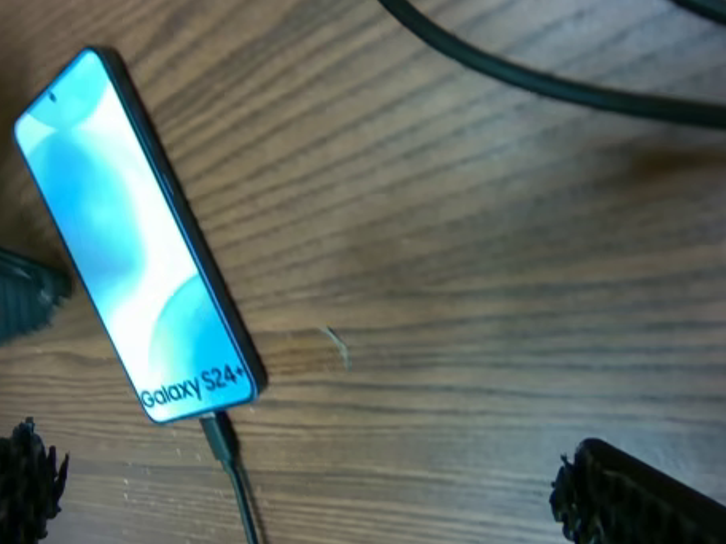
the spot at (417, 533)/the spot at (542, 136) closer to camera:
The spot at (542, 136).
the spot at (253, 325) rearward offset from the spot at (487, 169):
51 mm.
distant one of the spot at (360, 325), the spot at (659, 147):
The spot at (360, 325).
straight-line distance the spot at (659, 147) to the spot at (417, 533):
160 mm.
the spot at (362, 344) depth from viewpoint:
193 mm.
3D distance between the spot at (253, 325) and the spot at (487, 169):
111 mm.
